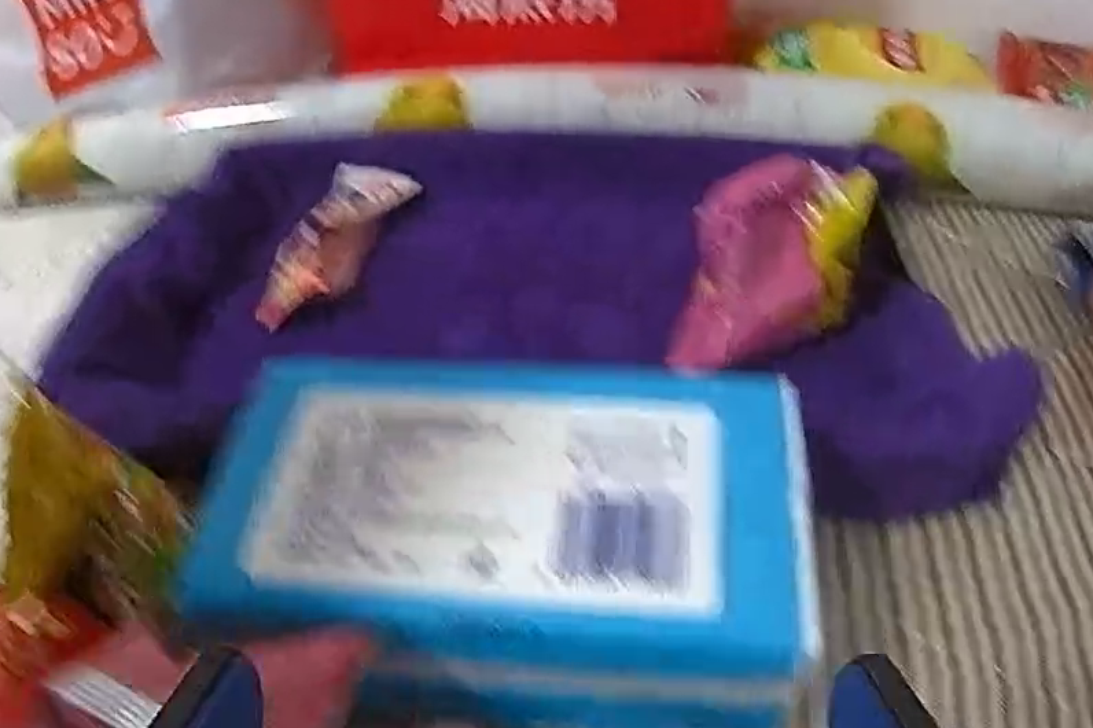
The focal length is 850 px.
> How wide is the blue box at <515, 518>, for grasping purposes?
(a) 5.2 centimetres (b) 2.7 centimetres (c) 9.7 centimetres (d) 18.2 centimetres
c
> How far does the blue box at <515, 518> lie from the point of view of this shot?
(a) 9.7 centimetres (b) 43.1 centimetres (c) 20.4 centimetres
c
